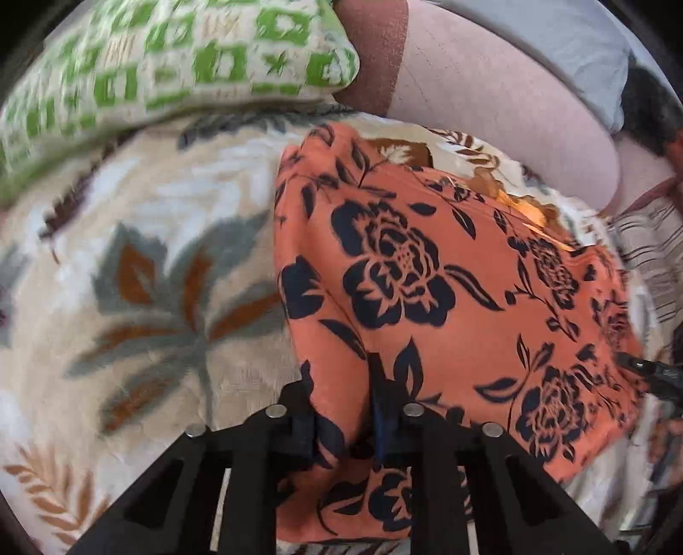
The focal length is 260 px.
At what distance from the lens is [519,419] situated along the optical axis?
120 millimetres

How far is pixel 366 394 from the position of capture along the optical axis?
0.310 ft

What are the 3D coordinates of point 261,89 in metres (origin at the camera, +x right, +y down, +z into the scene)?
(-0.075, -0.192, 0.184)

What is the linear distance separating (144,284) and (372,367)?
15.1 cm

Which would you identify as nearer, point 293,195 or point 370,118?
point 293,195

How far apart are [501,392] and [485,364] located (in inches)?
0.84

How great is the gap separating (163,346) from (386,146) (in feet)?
0.92

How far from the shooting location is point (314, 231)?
0.13 meters

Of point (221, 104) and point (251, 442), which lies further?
point (221, 104)

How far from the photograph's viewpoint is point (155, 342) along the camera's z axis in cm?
12.7

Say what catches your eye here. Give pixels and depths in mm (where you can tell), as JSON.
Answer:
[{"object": "blanket", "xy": [140, 264], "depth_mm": 142}, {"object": "pink bolster", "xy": [504, 85]}, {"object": "green pillow", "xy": [170, 73]}, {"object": "orange garment", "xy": [427, 299], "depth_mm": 136}]

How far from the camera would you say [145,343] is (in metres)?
0.12

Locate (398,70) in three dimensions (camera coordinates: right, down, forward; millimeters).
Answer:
(81, -311, 261)

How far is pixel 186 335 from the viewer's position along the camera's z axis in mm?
134

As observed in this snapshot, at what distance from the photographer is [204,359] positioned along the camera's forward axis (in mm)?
132

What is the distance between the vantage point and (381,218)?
15.2cm

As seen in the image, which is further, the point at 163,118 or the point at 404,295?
the point at 163,118

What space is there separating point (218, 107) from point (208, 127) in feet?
0.08
